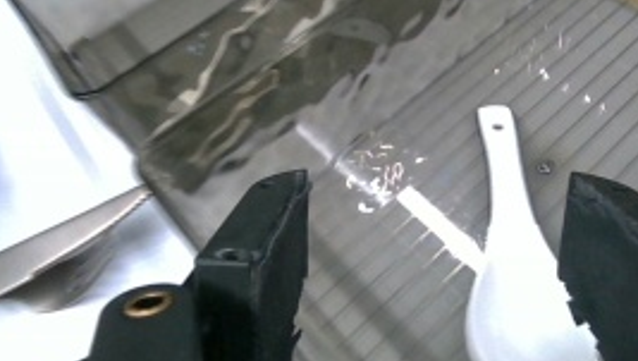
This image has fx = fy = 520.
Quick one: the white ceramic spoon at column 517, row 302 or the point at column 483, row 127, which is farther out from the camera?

The point at column 483, row 127 is further away.

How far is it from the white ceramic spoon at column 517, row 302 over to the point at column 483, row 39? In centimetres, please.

About 15.0 centimetres.

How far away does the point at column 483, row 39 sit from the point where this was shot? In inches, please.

10.6 inches.

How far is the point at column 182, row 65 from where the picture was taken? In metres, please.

About 0.211 metres.

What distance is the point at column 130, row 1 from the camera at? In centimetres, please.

34.4 centimetres or so.

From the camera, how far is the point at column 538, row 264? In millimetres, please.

I'd estimate 185 millimetres.

